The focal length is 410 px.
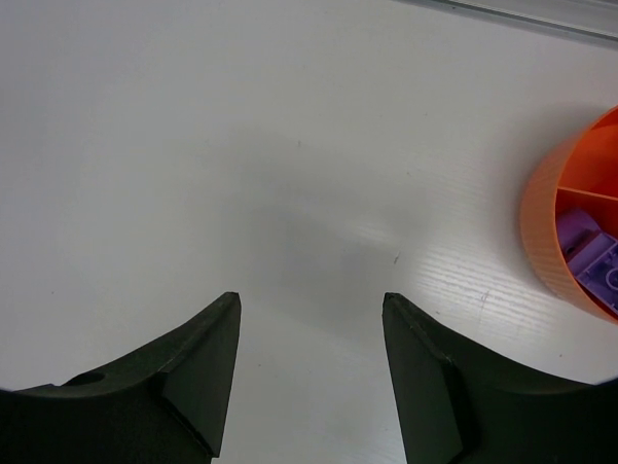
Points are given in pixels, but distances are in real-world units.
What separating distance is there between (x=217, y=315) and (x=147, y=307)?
31.2 cm

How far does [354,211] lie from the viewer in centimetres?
35.6

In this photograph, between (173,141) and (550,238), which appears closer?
(550,238)

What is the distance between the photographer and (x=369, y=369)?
34.9 cm

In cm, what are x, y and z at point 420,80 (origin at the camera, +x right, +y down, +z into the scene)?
(9.6, -13.0, 34.8)

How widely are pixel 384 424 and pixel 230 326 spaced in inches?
10.57

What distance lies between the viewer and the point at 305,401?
360mm

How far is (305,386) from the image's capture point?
1.183 ft

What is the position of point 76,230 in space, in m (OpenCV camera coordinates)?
(-0.236, -0.001, 0.414)

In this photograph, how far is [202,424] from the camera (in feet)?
0.318

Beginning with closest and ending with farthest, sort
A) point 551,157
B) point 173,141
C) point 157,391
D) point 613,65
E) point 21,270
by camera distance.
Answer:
point 157,391
point 551,157
point 613,65
point 173,141
point 21,270

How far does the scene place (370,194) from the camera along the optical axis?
0.353m

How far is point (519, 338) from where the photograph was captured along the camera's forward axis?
32.4 centimetres

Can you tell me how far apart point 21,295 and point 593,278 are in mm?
511

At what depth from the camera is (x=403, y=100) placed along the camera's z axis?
350mm

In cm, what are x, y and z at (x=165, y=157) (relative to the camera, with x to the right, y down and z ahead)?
(-13.9, -7.1, 39.5)

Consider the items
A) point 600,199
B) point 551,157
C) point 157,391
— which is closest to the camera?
point 157,391

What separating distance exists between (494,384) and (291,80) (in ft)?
1.150

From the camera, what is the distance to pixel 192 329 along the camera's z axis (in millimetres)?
105

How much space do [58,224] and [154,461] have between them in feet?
1.381

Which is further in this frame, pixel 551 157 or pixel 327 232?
pixel 327 232

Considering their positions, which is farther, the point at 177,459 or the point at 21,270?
the point at 21,270

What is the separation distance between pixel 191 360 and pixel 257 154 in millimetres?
303
